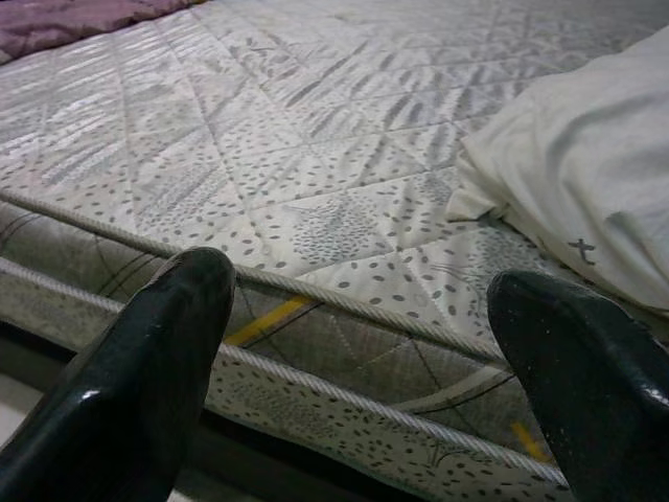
Question: The spot at (330,204) or the spot at (446,291), farther from camera?
Answer: the spot at (330,204)

Question: The spot at (593,299) — depth, in millimeters?
Answer: roughly 74mm

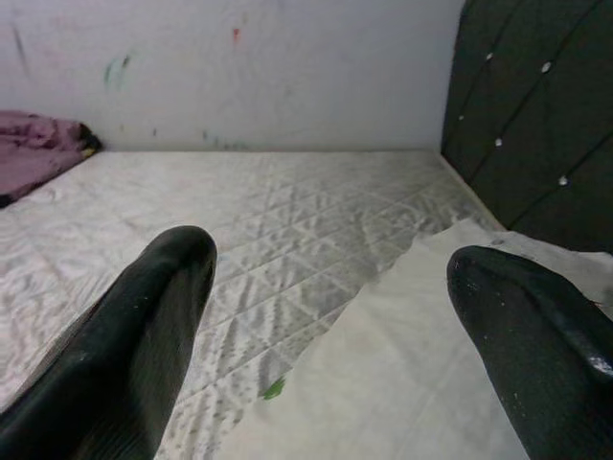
Question: The spot at (81,271) or the spot at (324,351), farther from camera?
Answer: the spot at (81,271)

Question: The spot at (548,348) — depth, in millimeters?
Answer: roughly 67mm

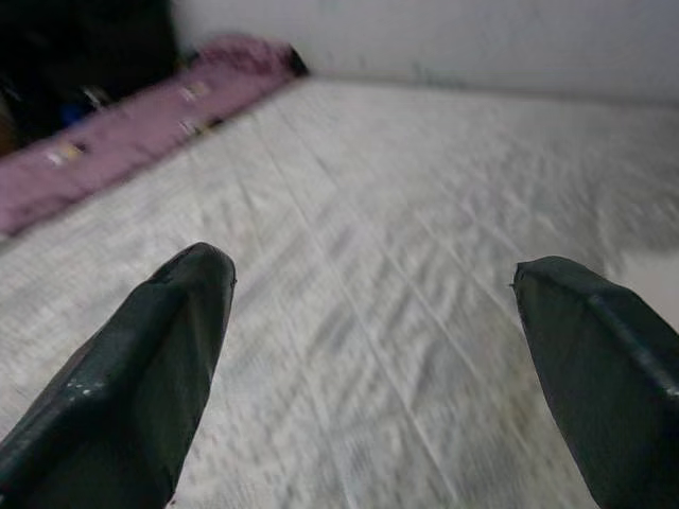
Question: The spot at (437,391) or the spot at (410,314), farther from camera?
Answer: the spot at (410,314)

Question: The spot at (18,345) — depth, in millimeters?
Answer: roughly 616mm

